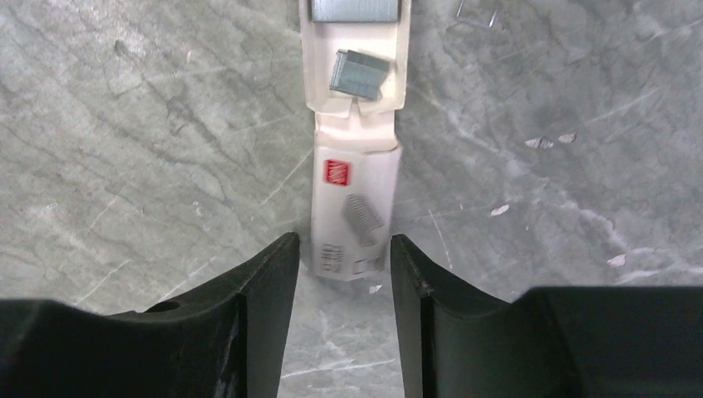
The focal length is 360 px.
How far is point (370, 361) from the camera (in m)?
0.192
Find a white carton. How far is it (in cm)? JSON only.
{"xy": [357, 145], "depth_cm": 12.0}
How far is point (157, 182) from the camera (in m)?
0.136
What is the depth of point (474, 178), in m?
0.149
